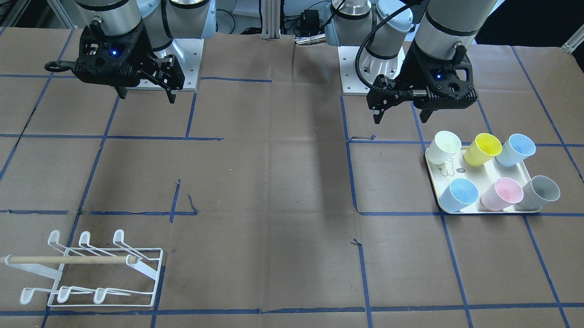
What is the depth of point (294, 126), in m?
1.002
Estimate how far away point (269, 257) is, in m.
0.796
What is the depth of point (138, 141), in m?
0.945
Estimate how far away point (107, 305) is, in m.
0.721
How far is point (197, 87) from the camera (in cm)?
105.6
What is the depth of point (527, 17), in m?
2.051
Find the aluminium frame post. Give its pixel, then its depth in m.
(270, 9), 1.090 m
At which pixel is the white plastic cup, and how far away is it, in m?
(444, 144), 0.943 m
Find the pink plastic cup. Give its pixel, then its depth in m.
(505, 192), 0.874 m
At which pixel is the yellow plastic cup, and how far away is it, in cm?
(484, 146), 93.3 cm
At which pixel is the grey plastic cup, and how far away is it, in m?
(541, 190), 0.879 m
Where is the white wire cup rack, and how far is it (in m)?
(118, 285), 0.748 m
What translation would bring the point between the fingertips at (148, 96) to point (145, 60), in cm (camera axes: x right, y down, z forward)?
3.8, -3.8, -9.6
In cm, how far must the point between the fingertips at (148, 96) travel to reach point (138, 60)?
12.7
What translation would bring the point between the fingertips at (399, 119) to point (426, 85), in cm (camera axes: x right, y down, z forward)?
0.1, -3.3, -12.3
